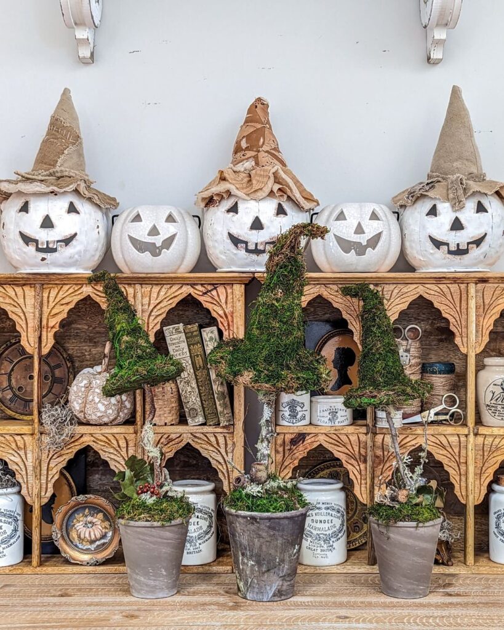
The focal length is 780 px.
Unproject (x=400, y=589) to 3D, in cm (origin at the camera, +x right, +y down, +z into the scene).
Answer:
(47, 87, 247)

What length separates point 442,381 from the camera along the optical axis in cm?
291

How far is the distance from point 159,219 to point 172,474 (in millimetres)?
1037

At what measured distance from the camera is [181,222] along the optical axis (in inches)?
110

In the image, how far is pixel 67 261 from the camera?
2762 mm

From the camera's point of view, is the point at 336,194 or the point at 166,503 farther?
the point at 336,194

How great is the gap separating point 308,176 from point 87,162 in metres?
0.88

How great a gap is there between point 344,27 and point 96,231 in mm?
1300

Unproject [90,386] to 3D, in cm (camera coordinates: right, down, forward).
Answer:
(-57, 25, 277)

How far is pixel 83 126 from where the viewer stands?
3.11 meters

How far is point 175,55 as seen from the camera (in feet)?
10.3

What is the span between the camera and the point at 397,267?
308 cm

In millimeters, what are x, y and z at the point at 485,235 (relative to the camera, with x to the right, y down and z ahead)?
(817, -277, 2738)

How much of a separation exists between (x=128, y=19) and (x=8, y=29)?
484mm

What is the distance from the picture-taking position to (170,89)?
123 inches

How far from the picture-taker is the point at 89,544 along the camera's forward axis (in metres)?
2.82

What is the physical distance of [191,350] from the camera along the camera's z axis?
2.88 metres

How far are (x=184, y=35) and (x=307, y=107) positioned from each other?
57 cm

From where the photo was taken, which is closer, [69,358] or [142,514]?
[142,514]

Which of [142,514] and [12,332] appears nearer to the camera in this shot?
[142,514]

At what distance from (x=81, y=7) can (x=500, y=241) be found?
1772 mm
